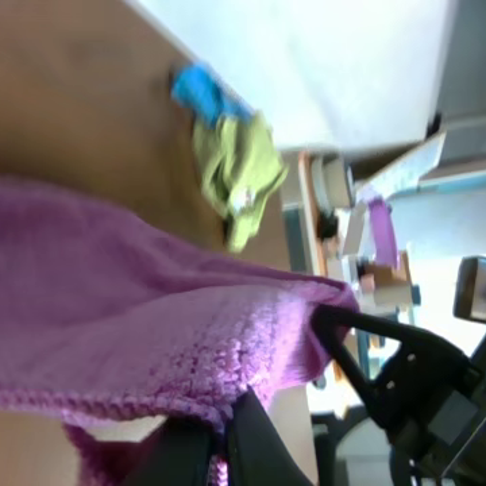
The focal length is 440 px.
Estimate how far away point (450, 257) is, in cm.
294.5
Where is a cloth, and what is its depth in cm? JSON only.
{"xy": [243, 170], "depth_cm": 59.2}
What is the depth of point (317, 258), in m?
1.307
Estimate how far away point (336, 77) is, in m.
0.862
